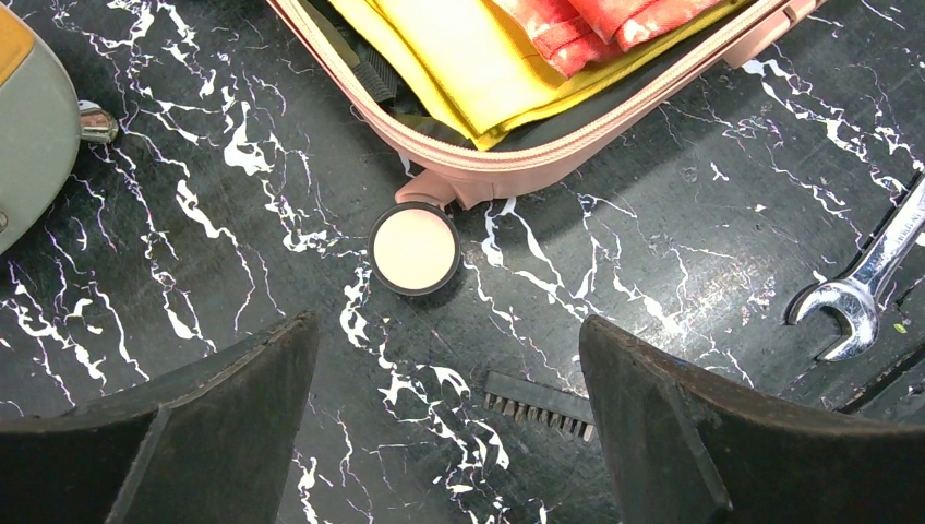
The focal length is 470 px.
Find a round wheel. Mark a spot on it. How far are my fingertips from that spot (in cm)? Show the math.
Where the fingertips would meet: pixel (446, 323), depth ~ 14.9 cm
Round wheel: pixel (416, 253), depth ~ 27.0 cm
Forward = object depth - fingertip depth = 27.0 - 14.9 = 12.1 cm
Right of the fingertips ~ -1.9 cm
Down from the fingertips ~ -2.5 cm
Total distance = sqrt(forward**2 + right**2 + down**2) = sqrt(12.1**2 + (-1.9)**2 + (-2.5)**2) = 12.5 cm
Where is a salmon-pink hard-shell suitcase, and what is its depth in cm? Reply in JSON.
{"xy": [470, 177], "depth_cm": 22.0}
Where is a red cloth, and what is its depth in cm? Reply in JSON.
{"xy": [583, 32], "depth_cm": 26.1}
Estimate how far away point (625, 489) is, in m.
0.11
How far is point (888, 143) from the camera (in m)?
0.31
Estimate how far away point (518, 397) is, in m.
0.30
